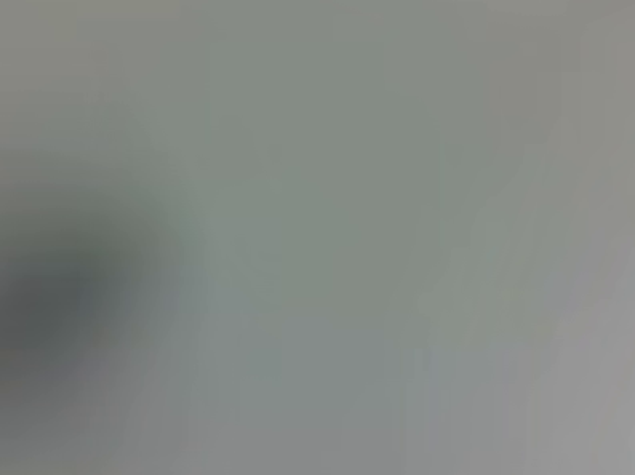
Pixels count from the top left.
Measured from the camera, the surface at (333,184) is 0.255 metres away.
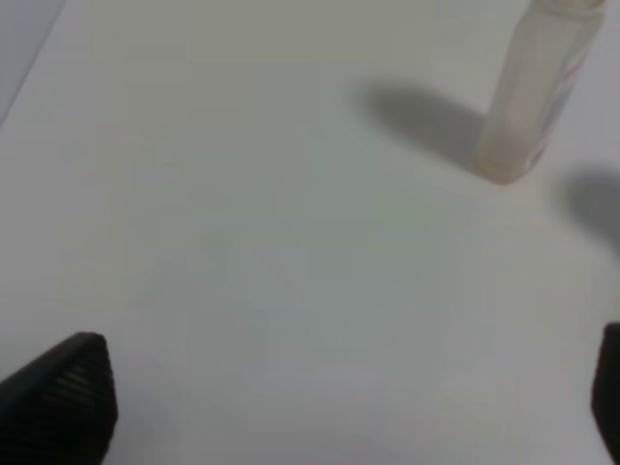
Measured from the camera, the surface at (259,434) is 0.347 metres away.
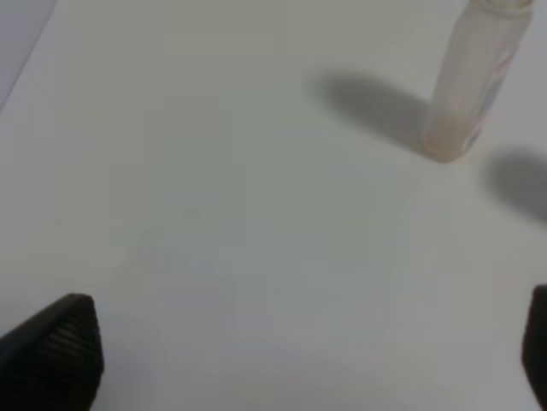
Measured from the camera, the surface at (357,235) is 0.416 metres away.
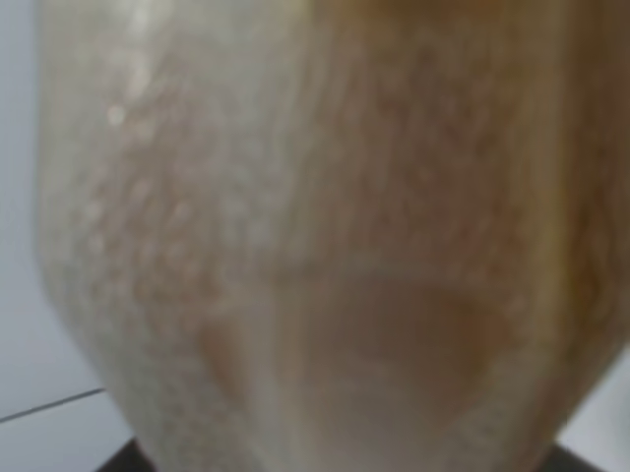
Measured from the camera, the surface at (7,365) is 0.481 metres away.
